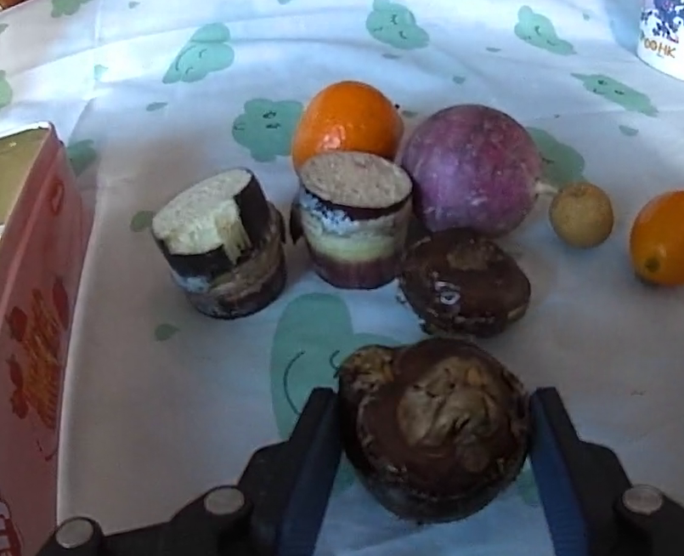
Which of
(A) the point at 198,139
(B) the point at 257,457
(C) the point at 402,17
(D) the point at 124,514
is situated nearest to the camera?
(B) the point at 257,457

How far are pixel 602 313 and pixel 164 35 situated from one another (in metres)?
0.336

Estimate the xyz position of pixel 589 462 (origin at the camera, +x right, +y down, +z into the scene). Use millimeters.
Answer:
(44, 34, 82)

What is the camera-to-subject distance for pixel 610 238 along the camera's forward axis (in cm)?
18.7

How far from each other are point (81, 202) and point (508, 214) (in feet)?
0.551

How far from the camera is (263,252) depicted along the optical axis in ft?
0.514

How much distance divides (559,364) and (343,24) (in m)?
0.307

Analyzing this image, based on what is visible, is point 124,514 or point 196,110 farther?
point 196,110

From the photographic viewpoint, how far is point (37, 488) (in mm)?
117

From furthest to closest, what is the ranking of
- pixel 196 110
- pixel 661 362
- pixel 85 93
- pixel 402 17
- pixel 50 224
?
pixel 402 17 → pixel 85 93 → pixel 196 110 → pixel 50 224 → pixel 661 362

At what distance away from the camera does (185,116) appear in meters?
0.272

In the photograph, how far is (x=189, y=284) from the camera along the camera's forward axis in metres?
0.155

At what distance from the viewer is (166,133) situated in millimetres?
258

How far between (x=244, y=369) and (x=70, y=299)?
0.075 m

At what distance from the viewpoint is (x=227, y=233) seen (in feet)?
0.471

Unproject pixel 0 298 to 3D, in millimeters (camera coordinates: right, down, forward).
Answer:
(-96, 6, 122)

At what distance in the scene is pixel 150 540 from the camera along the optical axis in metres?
0.076

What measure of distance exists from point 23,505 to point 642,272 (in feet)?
0.682

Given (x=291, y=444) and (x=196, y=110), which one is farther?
(x=196, y=110)

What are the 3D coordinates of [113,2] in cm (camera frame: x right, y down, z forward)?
(-18.4, -20.5, 33.1)

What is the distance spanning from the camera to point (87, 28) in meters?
0.324

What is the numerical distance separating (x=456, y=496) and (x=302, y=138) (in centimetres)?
14.1

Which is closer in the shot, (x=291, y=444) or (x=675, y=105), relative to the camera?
(x=291, y=444)
